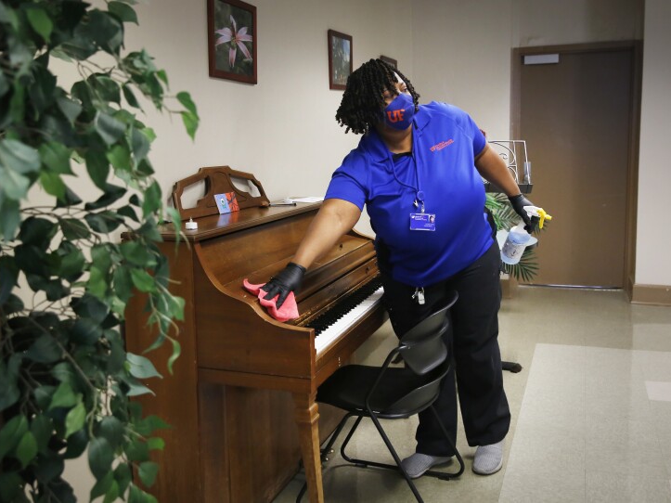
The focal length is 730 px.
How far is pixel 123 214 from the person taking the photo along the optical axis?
1225 mm

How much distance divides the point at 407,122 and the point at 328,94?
5.56 ft

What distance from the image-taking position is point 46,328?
1.26m

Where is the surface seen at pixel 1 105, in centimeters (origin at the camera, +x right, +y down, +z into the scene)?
(-45, -19, 96)

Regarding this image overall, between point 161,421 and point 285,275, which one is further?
point 285,275

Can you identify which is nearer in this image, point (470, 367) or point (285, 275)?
point (285, 275)

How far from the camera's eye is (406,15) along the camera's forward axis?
18.7 feet

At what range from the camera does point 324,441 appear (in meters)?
3.19

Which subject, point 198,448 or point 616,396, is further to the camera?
point 616,396

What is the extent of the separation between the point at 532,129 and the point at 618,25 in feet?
3.16

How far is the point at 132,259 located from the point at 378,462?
2.02 meters

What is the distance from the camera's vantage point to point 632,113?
559 centimetres

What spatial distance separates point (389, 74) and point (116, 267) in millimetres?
1569

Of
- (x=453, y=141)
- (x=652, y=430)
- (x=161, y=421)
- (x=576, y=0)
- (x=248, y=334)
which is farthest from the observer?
(x=576, y=0)

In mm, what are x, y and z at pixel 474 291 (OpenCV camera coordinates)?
(505, 147, 2667)

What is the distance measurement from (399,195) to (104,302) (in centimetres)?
145

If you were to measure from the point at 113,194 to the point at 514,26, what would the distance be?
5059 mm

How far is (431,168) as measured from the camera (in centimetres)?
250

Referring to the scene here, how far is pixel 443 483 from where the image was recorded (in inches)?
111

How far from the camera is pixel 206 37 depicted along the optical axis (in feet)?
9.26

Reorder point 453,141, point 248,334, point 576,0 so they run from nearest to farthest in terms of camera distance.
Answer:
point 248,334 < point 453,141 < point 576,0

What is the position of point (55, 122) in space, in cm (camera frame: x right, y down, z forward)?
(-42, -19, 108)

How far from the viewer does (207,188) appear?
9.23ft
